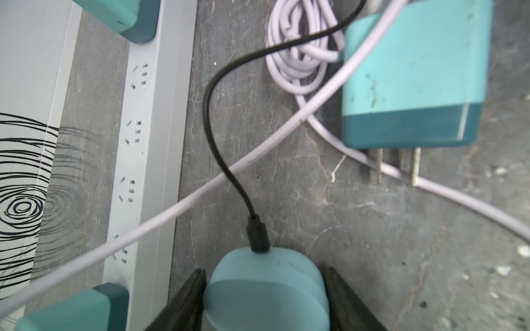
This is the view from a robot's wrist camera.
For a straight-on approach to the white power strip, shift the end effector 0.078 m left and 0.089 m up.
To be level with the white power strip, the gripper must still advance 0.094 m.
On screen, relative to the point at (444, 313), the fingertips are higher.
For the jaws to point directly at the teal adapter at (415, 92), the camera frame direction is up.
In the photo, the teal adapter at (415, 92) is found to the right of the gripper.
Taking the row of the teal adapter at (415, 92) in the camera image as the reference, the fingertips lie below it.
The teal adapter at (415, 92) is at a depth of 0.063 m.
